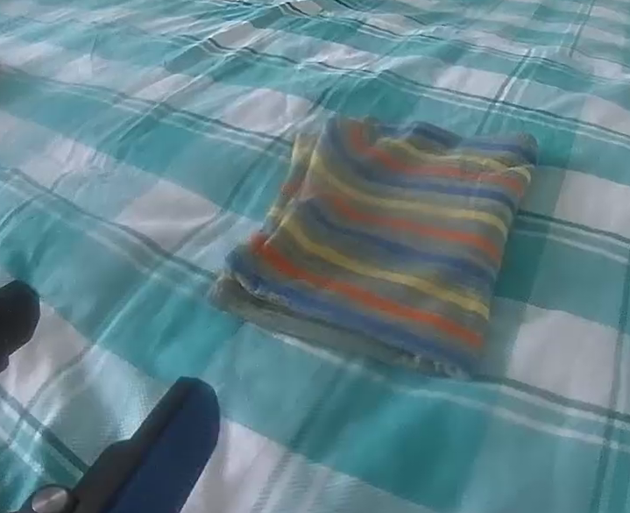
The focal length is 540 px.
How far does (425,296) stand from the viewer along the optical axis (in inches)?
13.73

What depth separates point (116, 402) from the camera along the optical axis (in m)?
0.295

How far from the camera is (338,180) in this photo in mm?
448

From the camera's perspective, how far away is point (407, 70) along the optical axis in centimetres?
59.8

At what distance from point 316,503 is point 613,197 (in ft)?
1.117

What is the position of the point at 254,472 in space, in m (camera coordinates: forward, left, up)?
(0.267, 0.035, -0.111)

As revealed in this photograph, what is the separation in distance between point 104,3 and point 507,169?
812 millimetres

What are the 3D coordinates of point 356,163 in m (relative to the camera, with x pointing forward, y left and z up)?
(0.465, -0.035, 0.080)

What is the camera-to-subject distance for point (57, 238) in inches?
16.02

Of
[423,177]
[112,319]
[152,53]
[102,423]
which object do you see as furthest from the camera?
[152,53]

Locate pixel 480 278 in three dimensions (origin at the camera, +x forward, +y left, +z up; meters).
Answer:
(0.356, -0.111, -0.015)

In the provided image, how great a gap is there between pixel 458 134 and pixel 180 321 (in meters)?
0.309

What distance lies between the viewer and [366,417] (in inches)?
11.42

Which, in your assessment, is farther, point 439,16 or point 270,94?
point 439,16

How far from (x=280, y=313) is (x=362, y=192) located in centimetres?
13.8

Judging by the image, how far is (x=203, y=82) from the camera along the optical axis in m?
0.599

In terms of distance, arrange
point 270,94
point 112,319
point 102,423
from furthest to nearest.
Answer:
point 270,94 > point 112,319 > point 102,423

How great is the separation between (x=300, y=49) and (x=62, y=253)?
0.422m

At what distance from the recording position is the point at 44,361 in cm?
31.8

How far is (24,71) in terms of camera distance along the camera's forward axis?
0.668 m

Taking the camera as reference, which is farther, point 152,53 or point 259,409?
point 152,53

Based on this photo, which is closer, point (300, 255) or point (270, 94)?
point (300, 255)

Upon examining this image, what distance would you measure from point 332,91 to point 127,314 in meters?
0.334
